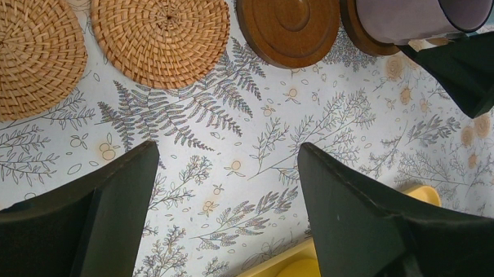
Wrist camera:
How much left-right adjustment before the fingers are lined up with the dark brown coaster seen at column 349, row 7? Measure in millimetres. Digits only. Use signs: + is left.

-119

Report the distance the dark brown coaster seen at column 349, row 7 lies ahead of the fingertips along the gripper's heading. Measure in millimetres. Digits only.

199

